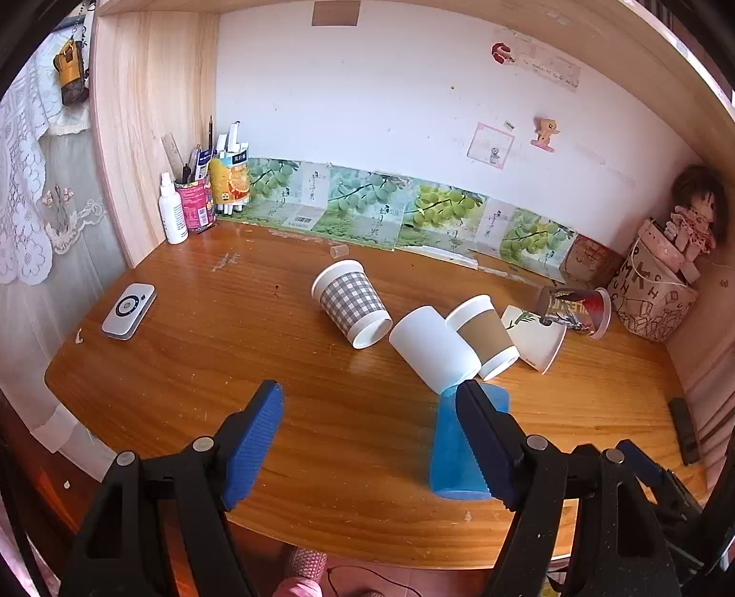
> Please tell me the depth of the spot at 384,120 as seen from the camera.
17.5 inches or so.
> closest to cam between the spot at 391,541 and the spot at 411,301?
Going with the spot at 391,541.
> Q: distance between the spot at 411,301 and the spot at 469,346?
~5.1 inches
